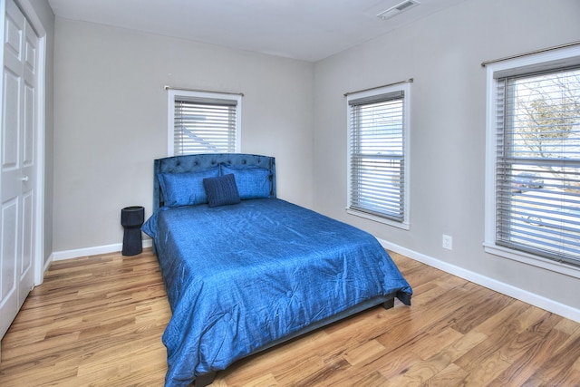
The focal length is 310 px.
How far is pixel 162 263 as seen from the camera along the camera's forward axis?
8.00 feet

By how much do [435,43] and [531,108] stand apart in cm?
108

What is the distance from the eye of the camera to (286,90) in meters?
4.44

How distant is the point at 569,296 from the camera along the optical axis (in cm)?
219

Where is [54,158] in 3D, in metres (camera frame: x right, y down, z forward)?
(-2.37, -0.36, 3.16)

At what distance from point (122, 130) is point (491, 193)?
12.1 ft

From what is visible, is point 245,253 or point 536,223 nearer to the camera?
point 245,253

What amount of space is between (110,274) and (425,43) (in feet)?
12.2

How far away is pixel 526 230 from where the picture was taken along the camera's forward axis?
2412mm

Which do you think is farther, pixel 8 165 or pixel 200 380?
pixel 8 165

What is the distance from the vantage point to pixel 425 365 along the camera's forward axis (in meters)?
1.71

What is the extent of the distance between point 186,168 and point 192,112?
68cm

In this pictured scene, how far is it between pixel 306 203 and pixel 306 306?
294 cm

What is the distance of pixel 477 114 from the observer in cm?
265

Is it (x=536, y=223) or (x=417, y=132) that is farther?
(x=417, y=132)

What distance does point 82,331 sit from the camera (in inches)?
79.3

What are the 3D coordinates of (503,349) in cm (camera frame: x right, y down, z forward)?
(126, 92, 185)

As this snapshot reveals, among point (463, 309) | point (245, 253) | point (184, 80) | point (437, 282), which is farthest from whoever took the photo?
point (184, 80)

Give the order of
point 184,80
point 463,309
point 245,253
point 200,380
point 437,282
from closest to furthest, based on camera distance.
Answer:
point 200,380 → point 245,253 → point 463,309 → point 437,282 → point 184,80

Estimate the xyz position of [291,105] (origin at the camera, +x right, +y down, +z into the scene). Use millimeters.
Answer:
(20, -1261, 4492)

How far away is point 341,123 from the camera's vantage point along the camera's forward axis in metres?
4.19

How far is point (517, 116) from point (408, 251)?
1629 millimetres

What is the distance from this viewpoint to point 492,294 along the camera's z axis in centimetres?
255
